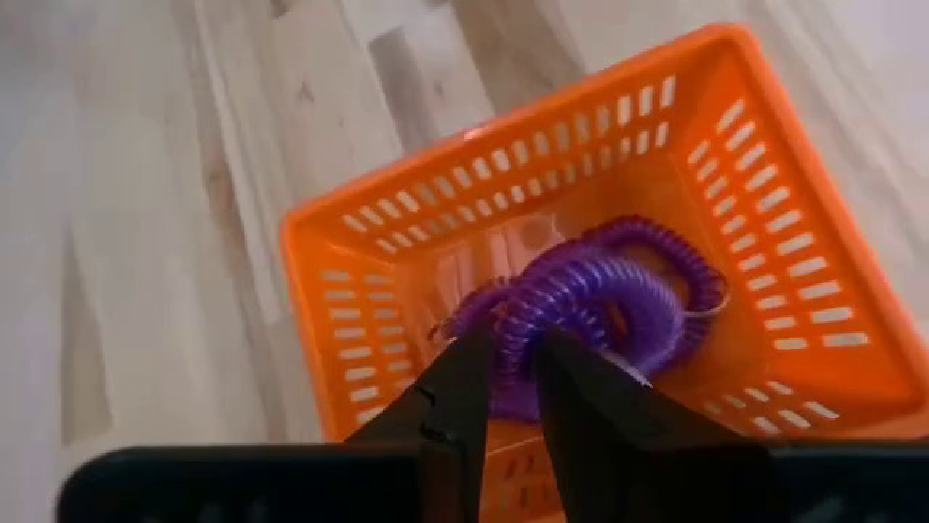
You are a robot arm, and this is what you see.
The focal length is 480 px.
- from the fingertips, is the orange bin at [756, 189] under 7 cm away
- no
